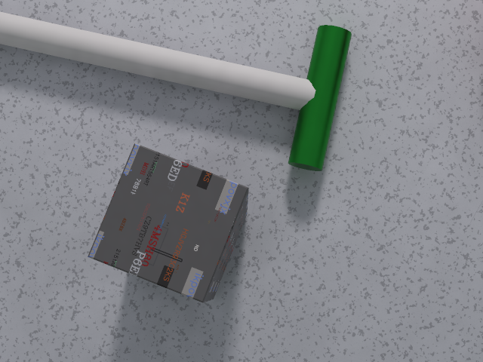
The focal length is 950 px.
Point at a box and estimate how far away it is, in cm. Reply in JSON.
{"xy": [171, 224], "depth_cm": 53.8}
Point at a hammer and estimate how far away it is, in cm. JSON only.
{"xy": [209, 73], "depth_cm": 72.5}
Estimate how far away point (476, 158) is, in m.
0.743
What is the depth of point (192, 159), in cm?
74.3
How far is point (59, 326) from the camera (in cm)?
72.8
